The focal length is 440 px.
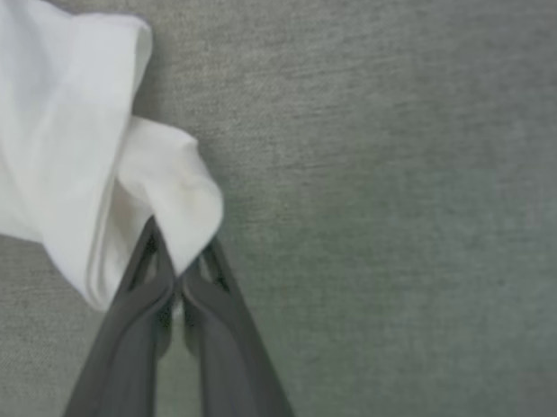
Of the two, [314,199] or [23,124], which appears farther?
[314,199]

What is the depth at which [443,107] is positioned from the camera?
0.119 meters

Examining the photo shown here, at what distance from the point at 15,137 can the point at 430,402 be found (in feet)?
0.419

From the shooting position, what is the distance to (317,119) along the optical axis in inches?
4.60

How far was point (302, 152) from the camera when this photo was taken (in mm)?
117

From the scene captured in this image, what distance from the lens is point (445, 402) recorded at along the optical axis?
5.04 inches

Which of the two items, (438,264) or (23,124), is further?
(438,264)

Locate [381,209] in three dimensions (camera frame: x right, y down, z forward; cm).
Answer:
(2.5, 0.0, 11.9)

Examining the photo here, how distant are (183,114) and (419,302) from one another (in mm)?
77

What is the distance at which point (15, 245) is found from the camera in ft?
0.398

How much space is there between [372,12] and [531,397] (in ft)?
0.349

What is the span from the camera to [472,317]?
0.125 metres

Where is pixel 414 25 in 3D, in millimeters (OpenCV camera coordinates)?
(33, -45, 117)

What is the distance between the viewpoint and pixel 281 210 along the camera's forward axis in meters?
0.118

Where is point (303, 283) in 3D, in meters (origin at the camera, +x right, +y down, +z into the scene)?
(0.006, 0.020, 0.120)

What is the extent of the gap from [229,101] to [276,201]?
0.029 m

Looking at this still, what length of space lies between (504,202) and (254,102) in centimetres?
6.5

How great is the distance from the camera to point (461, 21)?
118 millimetres

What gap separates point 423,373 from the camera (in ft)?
0.414

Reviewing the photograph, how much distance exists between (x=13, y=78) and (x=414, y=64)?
0.327 feet

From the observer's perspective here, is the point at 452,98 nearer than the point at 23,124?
No
